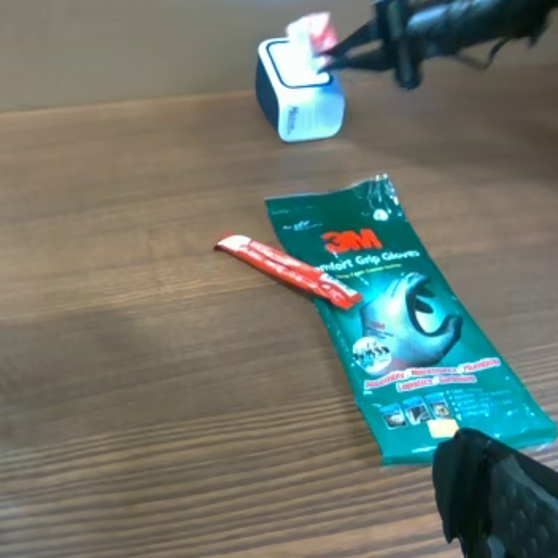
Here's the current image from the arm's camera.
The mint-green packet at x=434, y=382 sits 34.5 centimeters from the gripper's fingertips.
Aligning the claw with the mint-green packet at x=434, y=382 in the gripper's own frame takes 17.5 centimeters right and 17.2 centimeters down.
